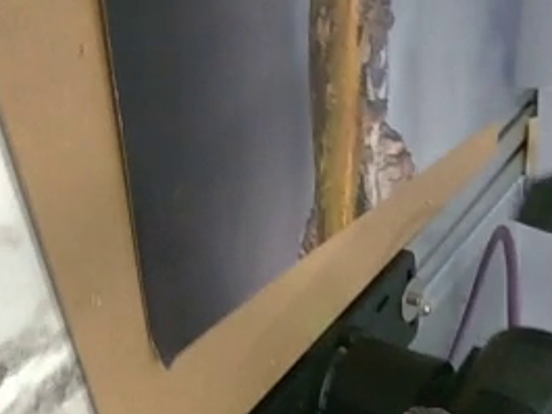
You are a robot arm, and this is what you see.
**nearer the camera? the surface at (465, 130) or the surface at (259, 117)**
the surface at (259, 117)

**Distance of the surface at (438, 134) from the lens? In mm, please. A rough figure will do.**
530 millimeters

**By how much does the camera's distance to the surface at (521, 229) exceed its distance to the surface at (353, 127)? In mm, please. A rough figure will do.**
272 millimeters

